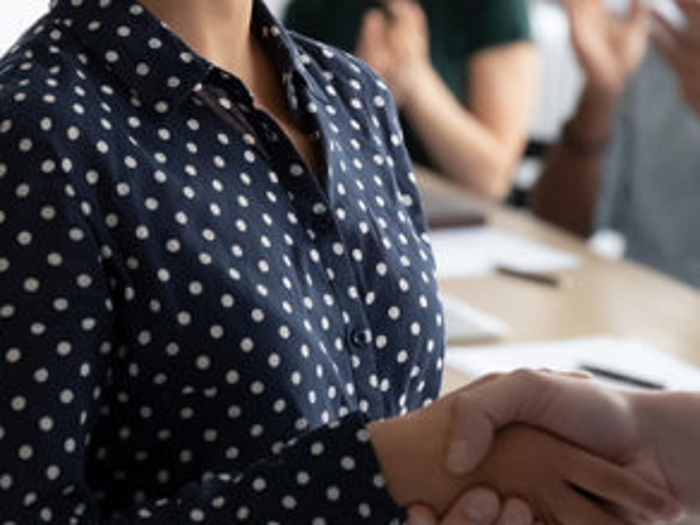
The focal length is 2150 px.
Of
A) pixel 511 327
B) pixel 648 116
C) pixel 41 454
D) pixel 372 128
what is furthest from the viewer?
pixel 648 116

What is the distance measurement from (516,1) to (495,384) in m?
2.59

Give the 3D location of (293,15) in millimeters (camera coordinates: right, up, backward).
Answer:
(-108, 472, -4106)

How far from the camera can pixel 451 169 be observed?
374cm

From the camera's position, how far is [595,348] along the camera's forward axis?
2.54 metres

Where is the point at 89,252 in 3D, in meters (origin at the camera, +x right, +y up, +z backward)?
(-0.16, 0.01, -1.30)

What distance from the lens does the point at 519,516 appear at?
1429 mm

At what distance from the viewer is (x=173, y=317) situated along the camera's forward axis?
1.34 meters

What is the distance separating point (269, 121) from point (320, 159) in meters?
0.07

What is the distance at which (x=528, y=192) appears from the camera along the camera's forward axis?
3.96m

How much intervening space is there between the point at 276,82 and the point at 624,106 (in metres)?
1.99

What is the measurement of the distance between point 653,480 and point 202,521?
35 cm

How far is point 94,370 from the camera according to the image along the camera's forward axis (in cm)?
131

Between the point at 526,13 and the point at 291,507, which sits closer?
the point at 291,507

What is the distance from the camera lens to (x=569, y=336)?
261cm

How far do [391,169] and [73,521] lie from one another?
0.46 meters

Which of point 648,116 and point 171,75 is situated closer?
point 171,75

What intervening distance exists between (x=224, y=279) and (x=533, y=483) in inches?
10.4

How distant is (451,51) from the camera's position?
13.0ft

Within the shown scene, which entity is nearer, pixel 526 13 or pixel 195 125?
pixel 195 125

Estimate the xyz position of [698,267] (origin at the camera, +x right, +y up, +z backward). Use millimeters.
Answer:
(537, -8, -3305)

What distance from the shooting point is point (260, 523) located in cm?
128

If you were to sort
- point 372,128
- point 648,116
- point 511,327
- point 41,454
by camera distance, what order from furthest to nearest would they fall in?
point 648,116 → point 511,327 → point 372,128 → point 41,454
